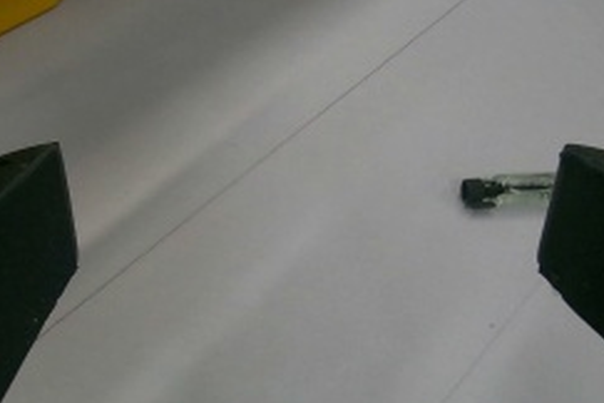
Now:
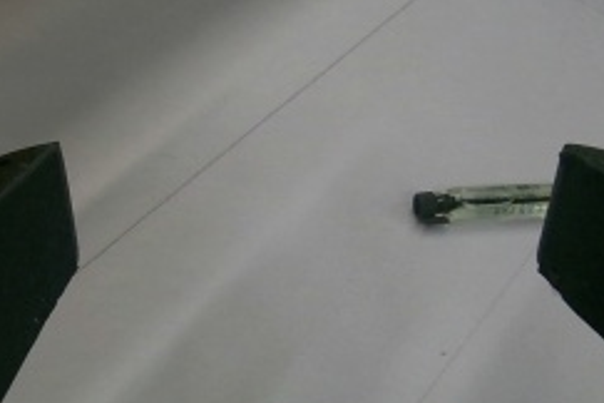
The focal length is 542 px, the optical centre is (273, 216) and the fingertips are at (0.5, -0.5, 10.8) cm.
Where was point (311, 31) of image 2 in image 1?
[361, 34]
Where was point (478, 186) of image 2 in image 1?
[522, 173]
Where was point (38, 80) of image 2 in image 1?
[109, 81]
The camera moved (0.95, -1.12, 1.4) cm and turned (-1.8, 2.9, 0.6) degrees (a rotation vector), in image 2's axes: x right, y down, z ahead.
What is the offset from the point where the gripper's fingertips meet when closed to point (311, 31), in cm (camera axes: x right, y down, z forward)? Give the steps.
In image 1: (361, 34)
Lens distortion: small
With the camera's turn undone = (361, 34) rotated by (1.8, -2.9, -0.6) degrees = (332, 15)
Shift in x = 332 − 311 = 21 px
Pixels from centre = 332 − 273 = 59 px
Depth = (focal length × move right − pixels from centre × move ahead) / shift = (542 × 0.95 − 59 × 1.4) / 21 = (514.9 − 82.6) / 21 = 432.3 / 21 = 20.6 cm
Right of the camera = (x − centre x) × depth / focal length = (311 − 273) × 20.6 / 542 = 1.4 cm
Down from the camera = (y − centre y) × depth / focal length = (31 − 216) × 20.6 / 542 = -7.0 cm
Offset = (right, down, depth) − fingertips = (1.4, -7.0, 20.6) − (0.5, -0.5, 10.8) = (0.9, -6.5, 9.8) cm
Would the fingertips close on that exact spot? no
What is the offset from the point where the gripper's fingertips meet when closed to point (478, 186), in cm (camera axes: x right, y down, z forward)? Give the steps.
In image 1: (522, 173)
Lens distortion: small
With the camera's turn undone = (522, 173) rotated by (1.8, -2.9, -0.6) degrees = (490, 155)
Shift in y = 155 − 186 = -31 px
Pixels from centre = 155 − 216 = -61 px
Depth = (focal length × move down − pixels from centre × move ahead) / shift = (542 × (-1.12) − (-61) × 1.4) / (-31) = (-607.04 − (-85.4)) / (-31) = -521.64 / (-31) = 16.8 cm
Right of the camera = (x − centre x) × depth / focal length = (478 − 273) × 16.8 / 542 = 6.4 cm
Down from the camera = (y − centre y) × depth / focal length = (186 − 216) × 16.8 / 542 = -0.9 cm
Offset = (right, down, depth) − fingertips = (6.4, -0.9, 16.8) − (0.5, -0.5, 10.8) = (5.9, -0.4, 6.0) cm
Would the fingertips close on that exact spot? no
